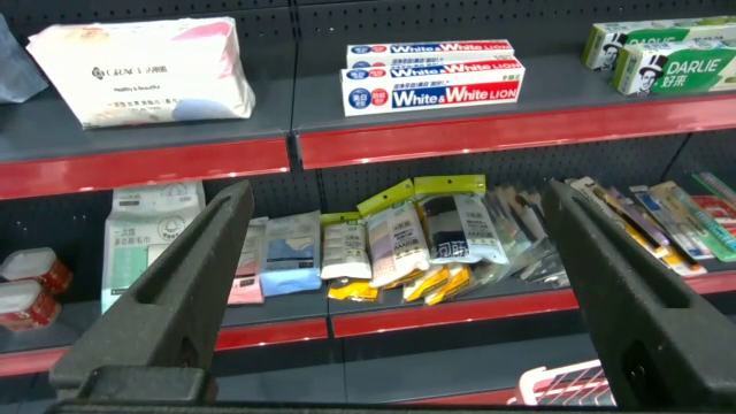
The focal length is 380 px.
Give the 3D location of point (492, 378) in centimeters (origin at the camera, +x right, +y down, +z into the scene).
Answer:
(34.8, 44.8, 101.0)

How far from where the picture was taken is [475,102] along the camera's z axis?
45.4cm

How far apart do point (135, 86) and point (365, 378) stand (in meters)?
0.889

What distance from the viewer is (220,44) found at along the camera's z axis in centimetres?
39.7

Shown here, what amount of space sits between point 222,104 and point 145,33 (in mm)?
104

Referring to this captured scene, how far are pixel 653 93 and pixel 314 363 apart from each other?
0.956m

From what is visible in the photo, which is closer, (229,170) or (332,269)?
(229,170)

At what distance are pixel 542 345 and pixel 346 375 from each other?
0.548 meters

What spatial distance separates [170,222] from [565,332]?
1057 mm

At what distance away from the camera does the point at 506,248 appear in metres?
0.729

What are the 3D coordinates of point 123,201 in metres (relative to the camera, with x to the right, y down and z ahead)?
(-0.483, -0.016, 0.781)

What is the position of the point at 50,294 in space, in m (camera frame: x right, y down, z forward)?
(-0.614, 0.168, 0.762)

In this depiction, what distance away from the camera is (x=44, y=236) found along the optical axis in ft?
2.886

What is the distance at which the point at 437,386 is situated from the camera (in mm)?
1006

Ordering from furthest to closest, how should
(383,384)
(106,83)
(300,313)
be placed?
1. (383,384)
2. (300,313)
3. (106,83)

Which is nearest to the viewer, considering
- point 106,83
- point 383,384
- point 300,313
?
point 106,83

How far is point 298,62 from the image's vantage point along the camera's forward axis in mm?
587

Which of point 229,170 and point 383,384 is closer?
point 229,170

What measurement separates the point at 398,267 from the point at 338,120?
14.50 inches

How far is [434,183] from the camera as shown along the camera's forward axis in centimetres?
84.9

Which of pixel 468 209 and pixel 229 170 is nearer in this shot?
pixel 229 170

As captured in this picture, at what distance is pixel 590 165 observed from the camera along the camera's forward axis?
904mm

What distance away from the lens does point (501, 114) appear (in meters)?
0.443
